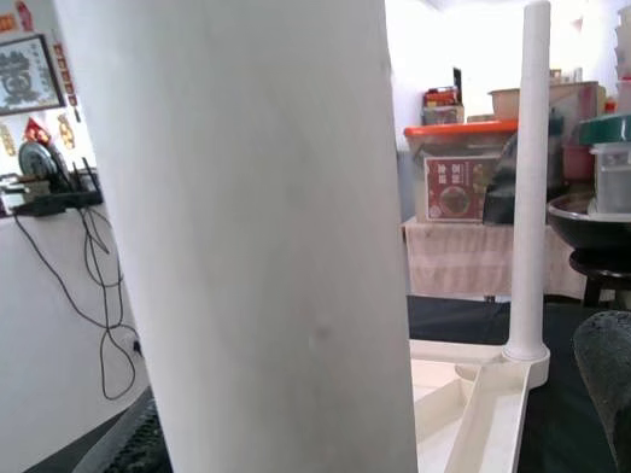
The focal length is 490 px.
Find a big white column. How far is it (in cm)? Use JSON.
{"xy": [239, 115], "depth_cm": 5.2}
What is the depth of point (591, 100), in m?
1.256
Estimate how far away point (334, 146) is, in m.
0.058
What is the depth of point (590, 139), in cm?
98.0
